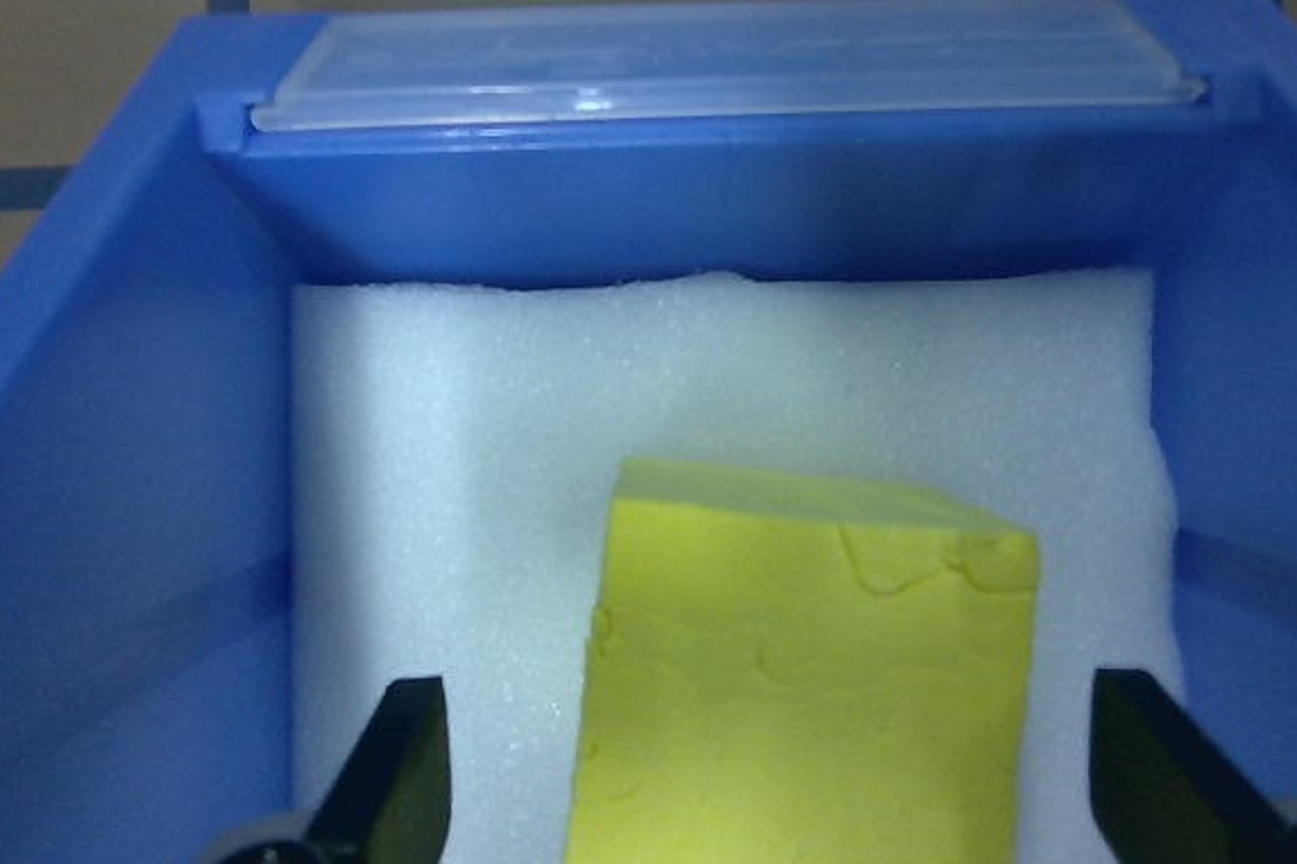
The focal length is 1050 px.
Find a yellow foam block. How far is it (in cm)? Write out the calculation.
Location: (812, 642)
Endpoints: (587, 659), (1023, 699)
Span in the image = sqrt((1023 - 587)**2 + (699 - 659)**2) = 438 px
Real span ~ 6.0 cm
Depth = focal length * real span / span in the image = 1050 * 6.0 / 438 = 14.4 cm
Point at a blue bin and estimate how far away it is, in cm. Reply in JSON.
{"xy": [121, 363], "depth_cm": 14.9}
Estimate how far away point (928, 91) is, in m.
0.173
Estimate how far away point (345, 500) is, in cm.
20.5
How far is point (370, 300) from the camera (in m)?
0.207
